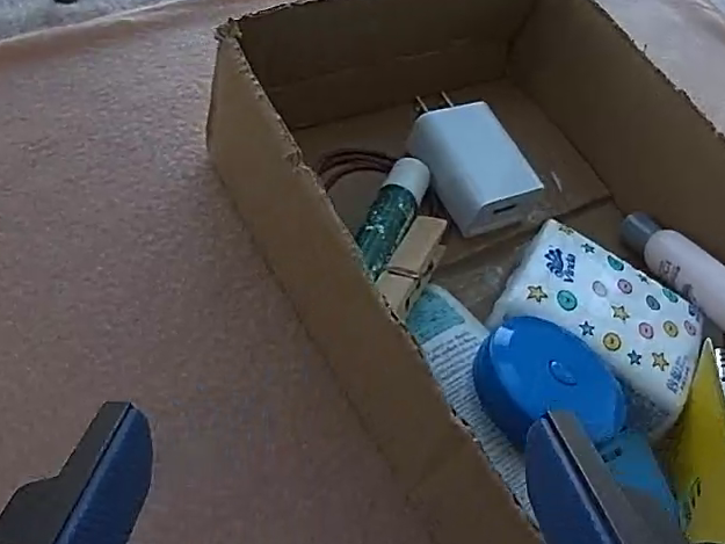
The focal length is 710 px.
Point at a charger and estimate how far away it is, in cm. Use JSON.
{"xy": [486, 186], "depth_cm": 25.8}
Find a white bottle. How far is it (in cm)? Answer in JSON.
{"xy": [673, 259], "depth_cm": 25.8}
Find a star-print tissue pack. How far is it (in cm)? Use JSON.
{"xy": [647, 333], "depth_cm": 22.9}
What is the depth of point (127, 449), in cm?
10.2
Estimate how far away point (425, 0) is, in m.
0.273
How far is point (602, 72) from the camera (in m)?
0.295
